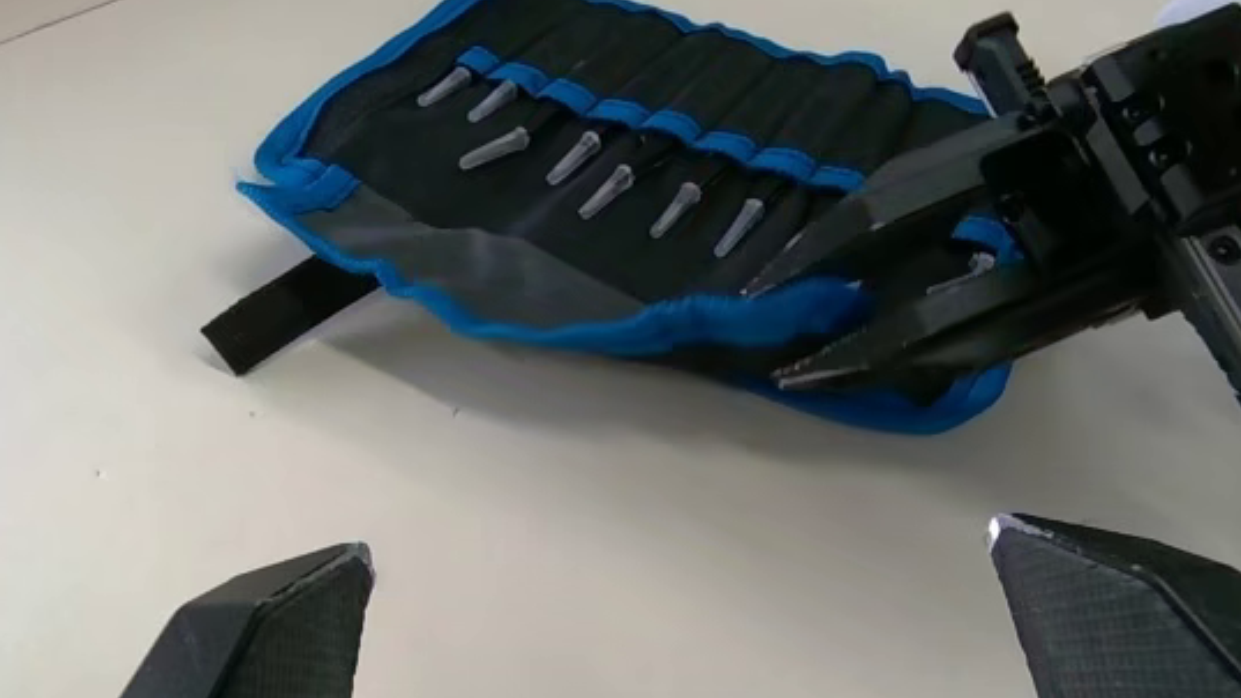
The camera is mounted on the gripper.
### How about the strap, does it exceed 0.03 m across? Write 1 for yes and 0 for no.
0

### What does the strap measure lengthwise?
roughly 0.041 m

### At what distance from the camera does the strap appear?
roughly 0.239 m

